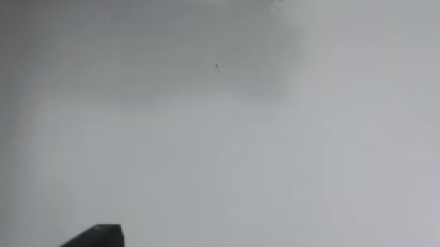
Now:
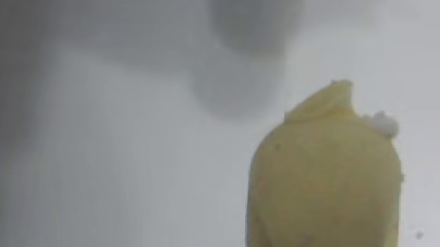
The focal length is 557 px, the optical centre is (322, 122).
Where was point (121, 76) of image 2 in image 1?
out of view
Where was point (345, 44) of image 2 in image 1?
out of view
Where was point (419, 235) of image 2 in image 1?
out of view
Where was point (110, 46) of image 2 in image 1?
out of view
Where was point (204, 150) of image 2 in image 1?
out of view
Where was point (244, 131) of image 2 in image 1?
out of view
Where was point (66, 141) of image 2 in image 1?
out of view
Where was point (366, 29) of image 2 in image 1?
out of view
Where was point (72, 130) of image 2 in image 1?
out of view
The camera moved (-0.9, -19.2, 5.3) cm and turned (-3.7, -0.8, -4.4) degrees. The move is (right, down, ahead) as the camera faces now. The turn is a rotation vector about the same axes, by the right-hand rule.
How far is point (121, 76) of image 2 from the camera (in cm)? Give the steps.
In image 1: out of view, so can't triangulate
Depth by eye ≈ 24.5 cm
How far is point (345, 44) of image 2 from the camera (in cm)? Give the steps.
In image 1: out of view, so can't triangulate
Depth by eye ≈ 24.2 cm
